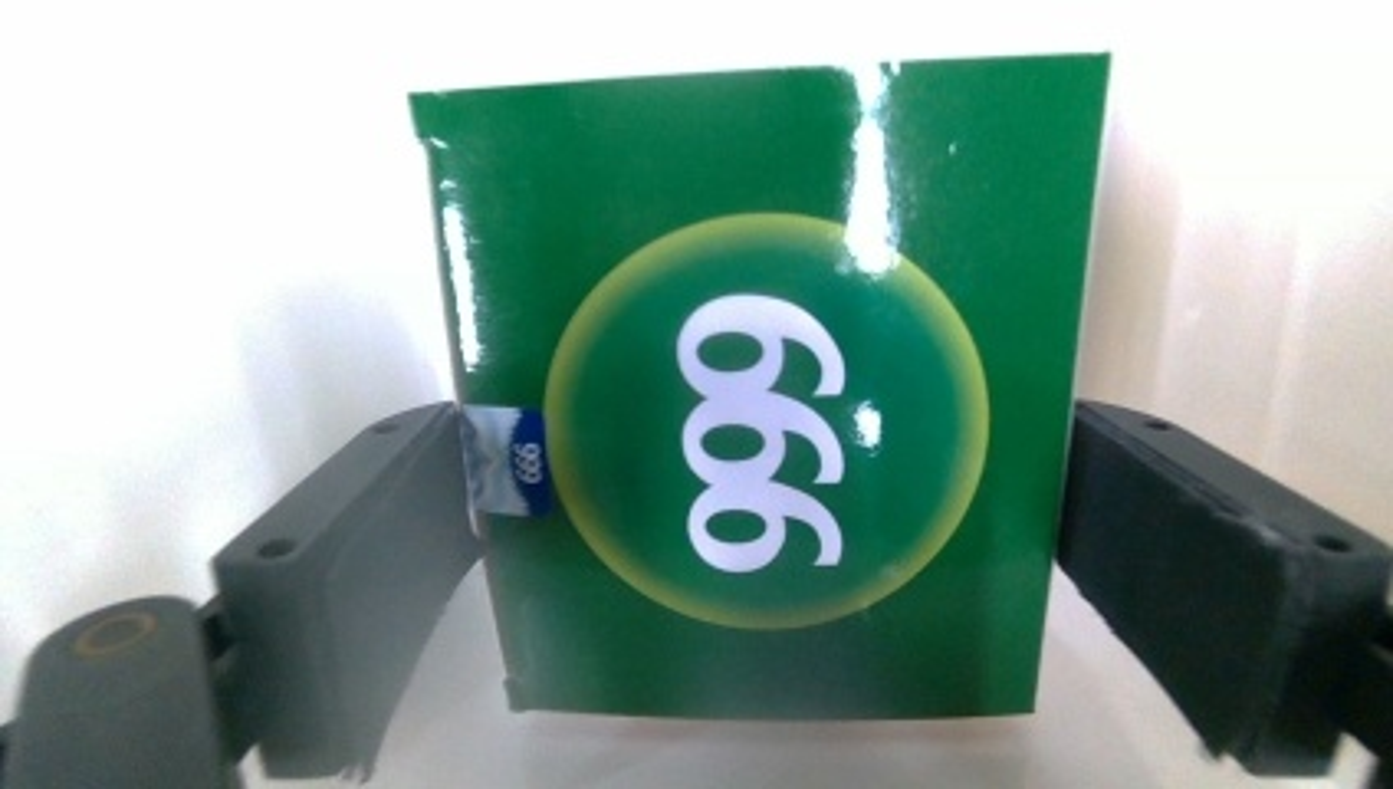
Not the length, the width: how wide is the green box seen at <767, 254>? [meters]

Close to 0.065 meters.

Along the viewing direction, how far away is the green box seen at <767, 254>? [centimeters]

7.1 centimeters from the camera.

